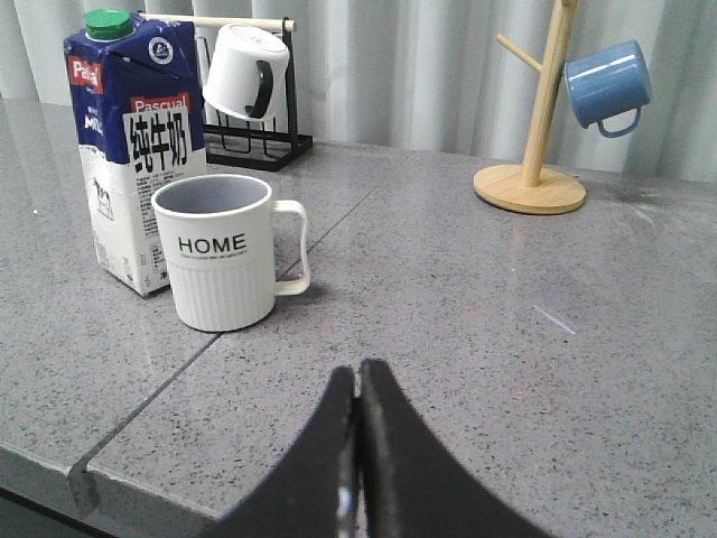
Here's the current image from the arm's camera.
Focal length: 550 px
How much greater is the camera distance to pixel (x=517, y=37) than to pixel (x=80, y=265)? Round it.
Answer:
roughly 21 cm
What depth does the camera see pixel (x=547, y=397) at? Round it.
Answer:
roughly 35 cm
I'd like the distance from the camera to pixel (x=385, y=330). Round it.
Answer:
roughly 41 cm
